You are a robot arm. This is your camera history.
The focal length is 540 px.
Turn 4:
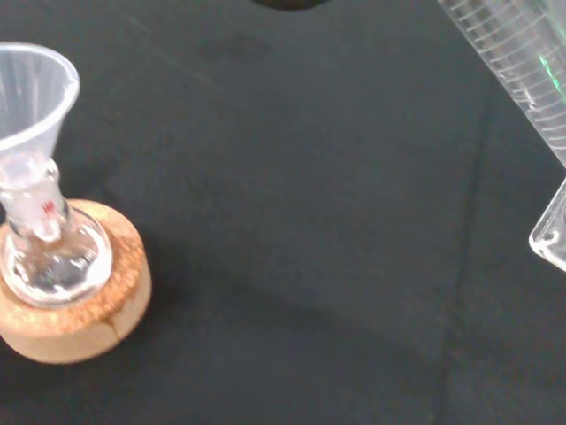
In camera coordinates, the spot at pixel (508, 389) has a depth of 279 millimeters.
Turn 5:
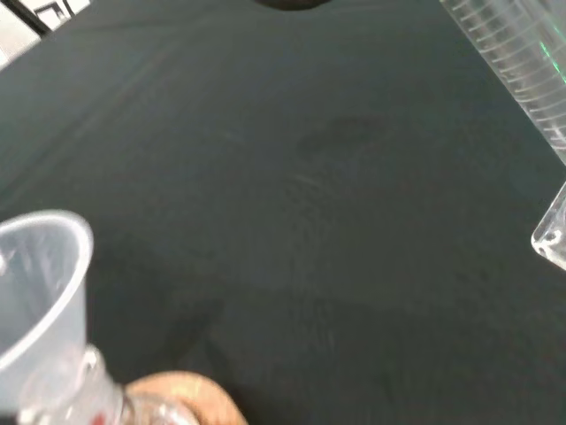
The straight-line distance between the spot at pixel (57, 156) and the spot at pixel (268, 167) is 212 millimeters.
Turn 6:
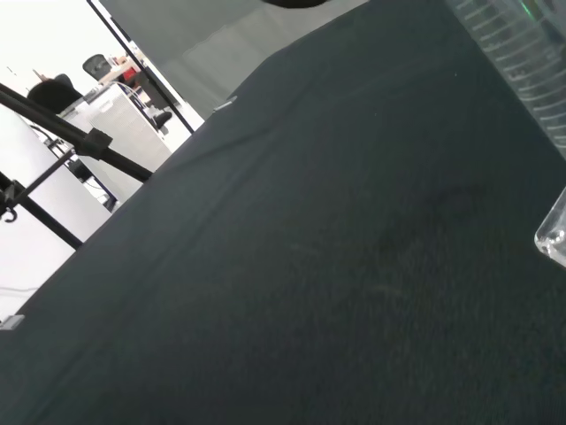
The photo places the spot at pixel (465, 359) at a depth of 192 millimeters.
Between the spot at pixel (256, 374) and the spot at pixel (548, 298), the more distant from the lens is the spot at pixel (256, 374).
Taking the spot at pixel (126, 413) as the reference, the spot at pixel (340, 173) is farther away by 83 millimeters.
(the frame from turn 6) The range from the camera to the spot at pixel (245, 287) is 331 millimeters.
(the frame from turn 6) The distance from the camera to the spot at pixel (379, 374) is 210 millimeters.
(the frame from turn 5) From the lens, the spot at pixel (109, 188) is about 420 millimeters away.
